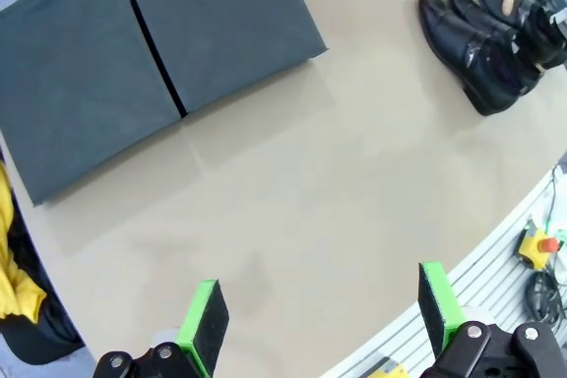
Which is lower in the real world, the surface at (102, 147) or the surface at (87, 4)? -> surface at (102, 147)
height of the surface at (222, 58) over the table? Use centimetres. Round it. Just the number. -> 7
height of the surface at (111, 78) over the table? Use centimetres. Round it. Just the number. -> 8
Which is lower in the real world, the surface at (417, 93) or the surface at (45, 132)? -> surface at (417, 93)
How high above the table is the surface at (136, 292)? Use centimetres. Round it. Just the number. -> 0
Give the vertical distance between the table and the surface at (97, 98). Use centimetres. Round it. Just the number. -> 8
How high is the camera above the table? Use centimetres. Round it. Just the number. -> 47
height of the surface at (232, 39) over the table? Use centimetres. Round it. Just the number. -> 7
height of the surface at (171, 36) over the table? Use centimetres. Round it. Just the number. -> 8
